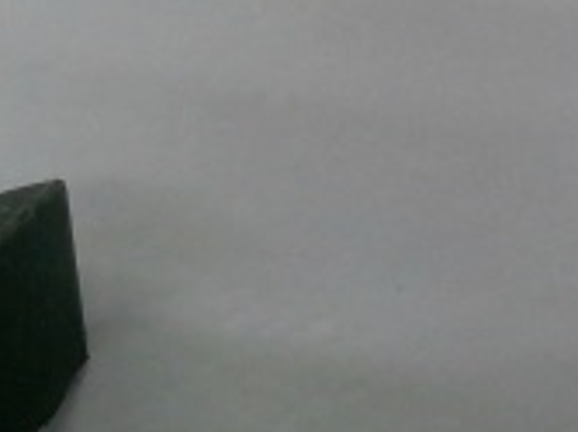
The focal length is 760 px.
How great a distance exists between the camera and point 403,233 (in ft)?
0.342

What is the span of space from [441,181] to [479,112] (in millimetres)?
13

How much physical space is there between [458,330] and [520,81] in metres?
0.041

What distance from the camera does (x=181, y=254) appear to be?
0.106 m

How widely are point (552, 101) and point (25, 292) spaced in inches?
3.06

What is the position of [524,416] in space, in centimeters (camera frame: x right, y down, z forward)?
(2.9, 2.5, 9.3)

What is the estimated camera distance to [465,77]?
11.4 cm

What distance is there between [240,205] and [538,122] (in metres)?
0.046

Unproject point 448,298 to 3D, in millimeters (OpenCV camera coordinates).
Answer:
(21, 11, 100)

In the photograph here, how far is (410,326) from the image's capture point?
0.099 m

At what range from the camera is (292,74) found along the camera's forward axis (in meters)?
0.117

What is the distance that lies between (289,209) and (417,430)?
0.035 metres

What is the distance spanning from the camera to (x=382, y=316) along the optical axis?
10.0cm

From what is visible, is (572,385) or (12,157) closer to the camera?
(572,385)

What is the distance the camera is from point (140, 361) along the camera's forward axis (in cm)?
10.1

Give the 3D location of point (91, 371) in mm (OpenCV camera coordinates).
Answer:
(-25, 20, 101)

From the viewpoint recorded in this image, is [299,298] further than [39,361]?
Yes

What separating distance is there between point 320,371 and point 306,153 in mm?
32

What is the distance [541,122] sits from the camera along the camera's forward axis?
4.30 inches

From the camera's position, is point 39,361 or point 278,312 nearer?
point 39,361

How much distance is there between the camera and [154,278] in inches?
4.13
